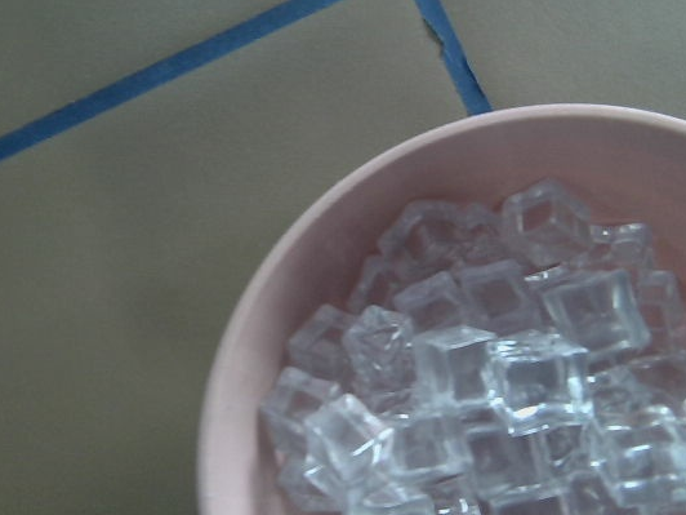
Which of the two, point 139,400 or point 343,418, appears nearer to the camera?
point 343,418

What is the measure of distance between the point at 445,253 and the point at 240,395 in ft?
0.28

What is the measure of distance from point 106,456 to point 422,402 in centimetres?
15.3

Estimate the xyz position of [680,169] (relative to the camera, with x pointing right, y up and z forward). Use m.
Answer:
(0.100, 0.026, 0.176)

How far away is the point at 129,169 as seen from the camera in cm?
27.0

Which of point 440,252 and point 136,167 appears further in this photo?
point 136,167

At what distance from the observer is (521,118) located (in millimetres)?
162

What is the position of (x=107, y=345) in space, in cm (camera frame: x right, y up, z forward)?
(-10.5, -3.9, 26.6)

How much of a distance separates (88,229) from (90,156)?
3.3cm

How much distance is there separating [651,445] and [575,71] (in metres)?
0.16

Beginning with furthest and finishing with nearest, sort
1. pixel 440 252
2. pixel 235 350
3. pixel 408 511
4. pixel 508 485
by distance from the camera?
pixel 440 252, pixel 508 485, pixel 235 350, pixel 408 511

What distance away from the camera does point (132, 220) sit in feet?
0.88

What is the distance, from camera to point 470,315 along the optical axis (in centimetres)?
20.5

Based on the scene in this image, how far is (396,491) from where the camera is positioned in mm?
184

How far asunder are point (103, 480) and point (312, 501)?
4.49 inches

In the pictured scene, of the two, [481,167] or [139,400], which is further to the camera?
[139,400]

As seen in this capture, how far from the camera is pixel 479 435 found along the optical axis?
18.7 cm

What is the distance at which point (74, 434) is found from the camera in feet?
0.87

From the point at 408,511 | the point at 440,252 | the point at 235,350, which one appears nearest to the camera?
the point at 408,511

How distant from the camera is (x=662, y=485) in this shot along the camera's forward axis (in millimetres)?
174

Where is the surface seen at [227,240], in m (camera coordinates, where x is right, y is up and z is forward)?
(-0.051, 0.007, 0.266)

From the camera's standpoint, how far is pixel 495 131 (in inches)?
6.55

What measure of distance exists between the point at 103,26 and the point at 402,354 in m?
0.20
